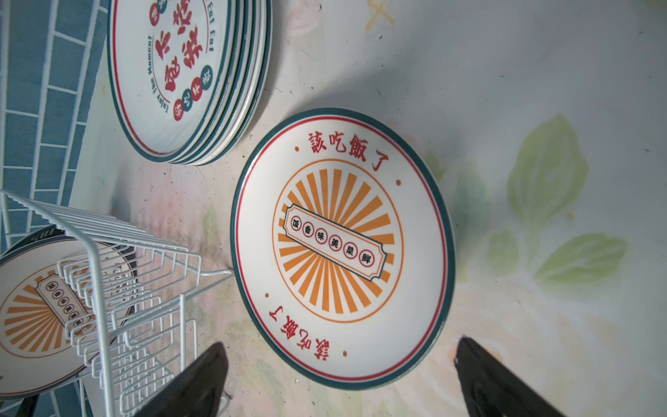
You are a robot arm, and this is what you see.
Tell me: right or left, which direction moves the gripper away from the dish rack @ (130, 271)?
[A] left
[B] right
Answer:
B
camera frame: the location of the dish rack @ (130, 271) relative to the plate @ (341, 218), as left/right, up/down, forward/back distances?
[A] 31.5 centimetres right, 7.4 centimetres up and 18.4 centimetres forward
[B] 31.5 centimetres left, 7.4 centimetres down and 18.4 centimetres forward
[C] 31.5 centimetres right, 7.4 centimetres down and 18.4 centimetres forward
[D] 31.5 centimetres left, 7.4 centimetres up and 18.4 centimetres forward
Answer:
B
